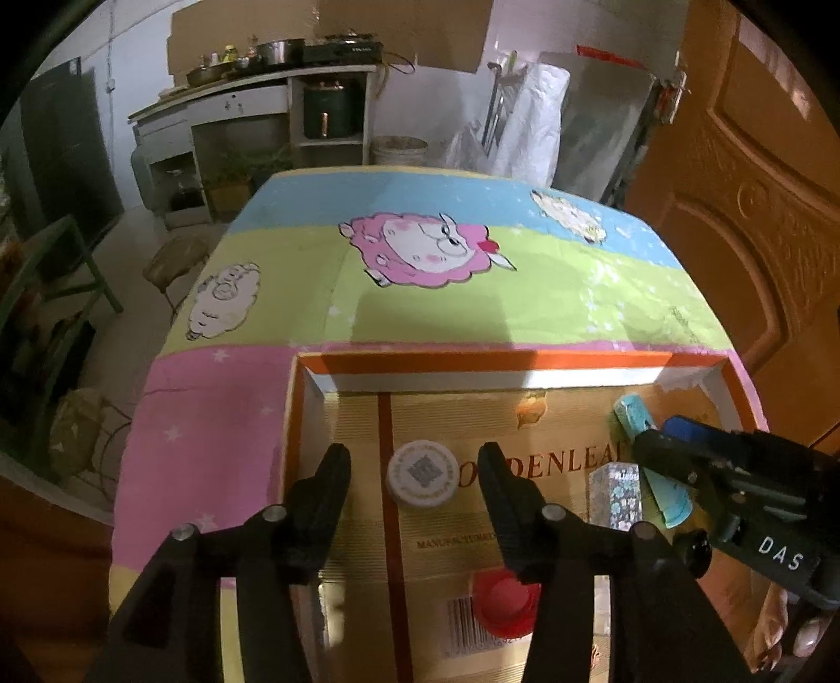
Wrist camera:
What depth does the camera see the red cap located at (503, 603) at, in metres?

Around 0.095 metres.

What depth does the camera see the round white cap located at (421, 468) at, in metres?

Around 0.124 metres.

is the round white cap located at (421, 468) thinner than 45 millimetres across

Yep

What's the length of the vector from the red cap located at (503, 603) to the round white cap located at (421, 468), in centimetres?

approx 6.5 centimetres

